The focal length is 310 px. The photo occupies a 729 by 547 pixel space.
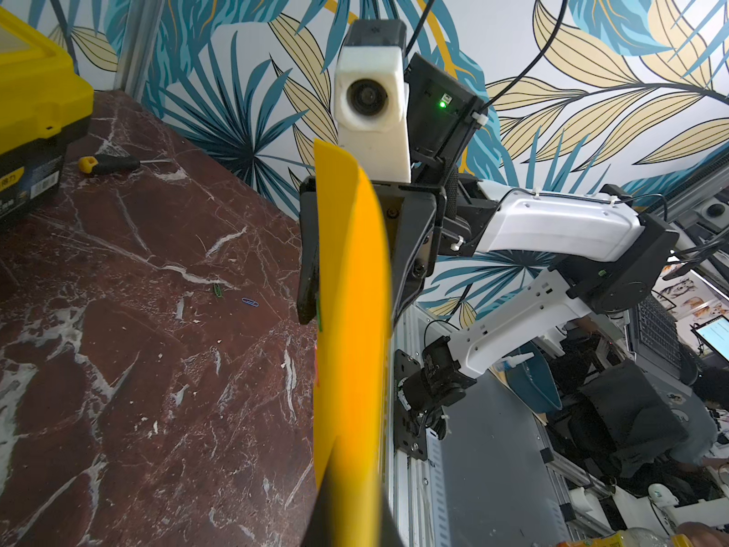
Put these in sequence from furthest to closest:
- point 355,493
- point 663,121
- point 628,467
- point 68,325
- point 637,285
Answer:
point 628,467
point 663,121
point 637,285
point 68,325
point 355,493

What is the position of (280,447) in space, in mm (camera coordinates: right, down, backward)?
(-110, 212, -394)

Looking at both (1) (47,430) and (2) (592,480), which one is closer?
(1) (47,430)

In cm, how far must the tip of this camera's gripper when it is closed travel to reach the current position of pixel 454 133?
23.6

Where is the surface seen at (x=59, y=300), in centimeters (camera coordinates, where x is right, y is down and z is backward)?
(-34.0, 2.8, -32.4)

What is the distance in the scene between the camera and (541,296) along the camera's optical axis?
0.444 meters

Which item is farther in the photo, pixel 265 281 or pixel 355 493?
pixel 265 281

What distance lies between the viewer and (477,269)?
0.812 meters

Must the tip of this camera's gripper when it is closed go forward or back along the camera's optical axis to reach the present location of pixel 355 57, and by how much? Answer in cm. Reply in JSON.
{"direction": "forward", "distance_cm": 5.2}

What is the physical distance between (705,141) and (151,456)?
100.2 centimetres

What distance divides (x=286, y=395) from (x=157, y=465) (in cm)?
17.2

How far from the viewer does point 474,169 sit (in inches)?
26.32

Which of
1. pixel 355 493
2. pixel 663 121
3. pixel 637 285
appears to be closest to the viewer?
pixel 355 493

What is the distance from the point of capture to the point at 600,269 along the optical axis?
0.393 meters

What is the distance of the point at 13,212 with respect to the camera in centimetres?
31.9

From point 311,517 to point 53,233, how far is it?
48.4 cm

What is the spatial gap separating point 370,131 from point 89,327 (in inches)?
14.66

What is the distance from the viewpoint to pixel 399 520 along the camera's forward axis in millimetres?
443

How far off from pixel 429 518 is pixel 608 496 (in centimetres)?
71.9

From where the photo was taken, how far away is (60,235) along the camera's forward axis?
14.25 inches

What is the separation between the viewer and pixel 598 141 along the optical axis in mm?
621

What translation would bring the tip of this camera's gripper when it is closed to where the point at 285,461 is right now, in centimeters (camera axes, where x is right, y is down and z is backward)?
(-9.7, 17.5, -29.3)

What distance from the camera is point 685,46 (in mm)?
532

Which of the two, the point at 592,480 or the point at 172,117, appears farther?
the point at 592,480

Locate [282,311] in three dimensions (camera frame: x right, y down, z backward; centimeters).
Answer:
(-14.5, 6.3, -53.2)

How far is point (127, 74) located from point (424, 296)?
83.1cm

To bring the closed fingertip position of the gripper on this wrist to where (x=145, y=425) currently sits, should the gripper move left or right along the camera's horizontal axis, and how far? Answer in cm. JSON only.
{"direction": "left", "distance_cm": 22.7}
